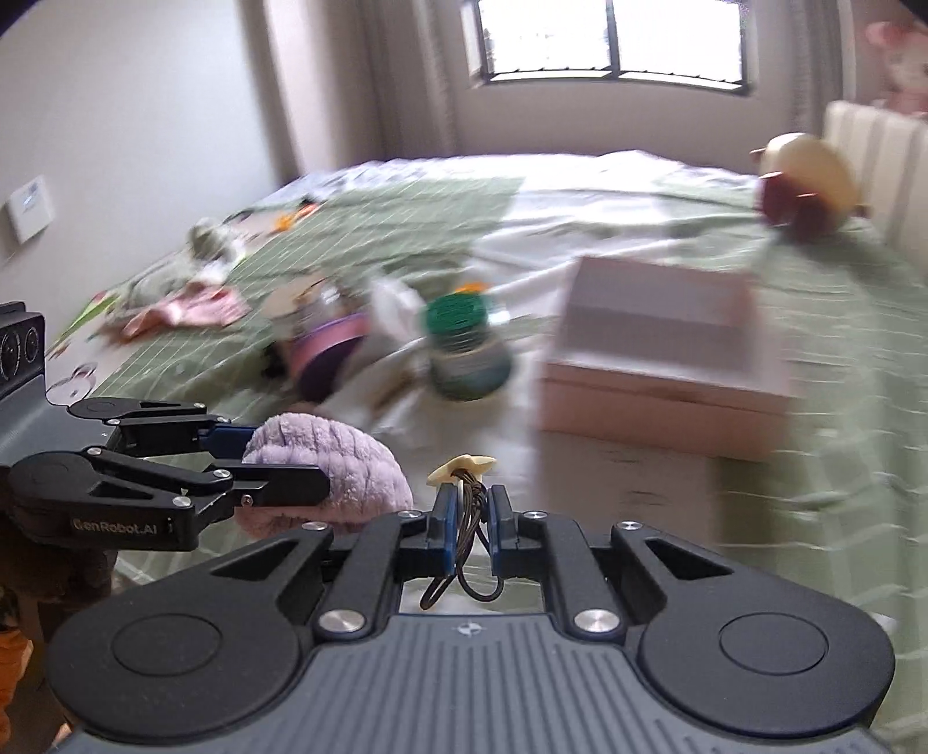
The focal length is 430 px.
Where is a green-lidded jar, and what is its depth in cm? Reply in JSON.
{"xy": [471, 362], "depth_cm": 34.6}
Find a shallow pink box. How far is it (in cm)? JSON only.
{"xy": [668, 357], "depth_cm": 38.9}
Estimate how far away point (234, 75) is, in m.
1.184
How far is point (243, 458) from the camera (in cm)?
18.7
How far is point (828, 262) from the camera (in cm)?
51.4
